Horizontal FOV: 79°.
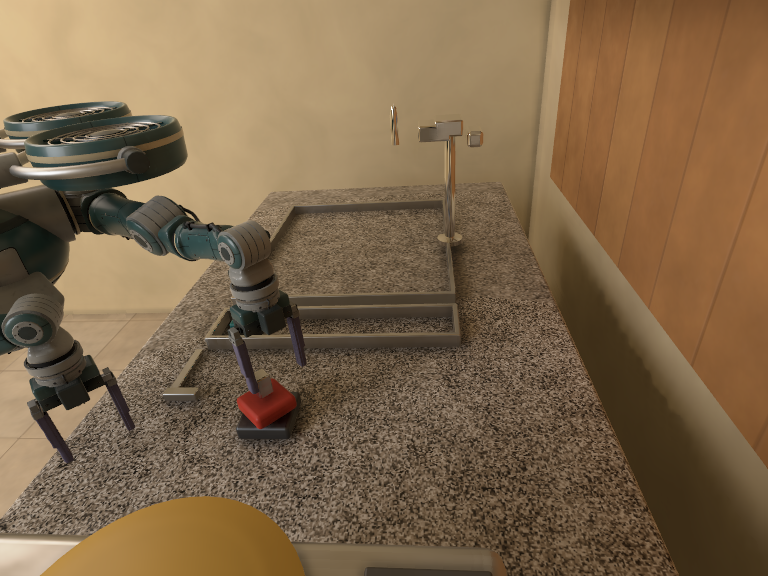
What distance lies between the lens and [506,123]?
2153 mm

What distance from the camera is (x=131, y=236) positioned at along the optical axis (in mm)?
816

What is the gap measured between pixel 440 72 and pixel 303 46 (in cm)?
61.4

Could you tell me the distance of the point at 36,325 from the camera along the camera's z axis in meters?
0.604

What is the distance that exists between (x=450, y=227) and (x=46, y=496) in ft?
3.392

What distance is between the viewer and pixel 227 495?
68.9 centimetres

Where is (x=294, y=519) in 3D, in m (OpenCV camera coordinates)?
(-0.125, 0.322, 0.649)

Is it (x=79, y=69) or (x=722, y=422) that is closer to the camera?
(x=722, y=422)

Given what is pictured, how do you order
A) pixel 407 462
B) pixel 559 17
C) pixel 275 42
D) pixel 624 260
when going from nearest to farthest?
pixel 407 462, pixel 624 260, pixel 559 17, pixel 275 42

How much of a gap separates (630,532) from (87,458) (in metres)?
0.824

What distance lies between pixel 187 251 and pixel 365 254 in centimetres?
66.7

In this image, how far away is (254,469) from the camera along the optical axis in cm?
72.6

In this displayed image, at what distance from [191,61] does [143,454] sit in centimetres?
193.2

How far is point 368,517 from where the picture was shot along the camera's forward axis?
25.35 inches

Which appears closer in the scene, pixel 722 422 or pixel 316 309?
pixel 722 422

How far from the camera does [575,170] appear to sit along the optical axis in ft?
4.658

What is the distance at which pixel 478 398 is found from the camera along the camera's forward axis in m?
0.823

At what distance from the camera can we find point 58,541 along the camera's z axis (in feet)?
0.954

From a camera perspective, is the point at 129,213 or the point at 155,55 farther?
the point at 155,55

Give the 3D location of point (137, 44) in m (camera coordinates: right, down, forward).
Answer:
(-1.107, -1.094, 2.093)

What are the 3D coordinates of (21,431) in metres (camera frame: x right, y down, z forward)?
(-1.619, 0.641, 2.081)

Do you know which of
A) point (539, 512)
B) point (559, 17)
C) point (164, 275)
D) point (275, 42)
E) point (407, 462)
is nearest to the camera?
point (539, 512)

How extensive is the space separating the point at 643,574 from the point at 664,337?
0.625 metres
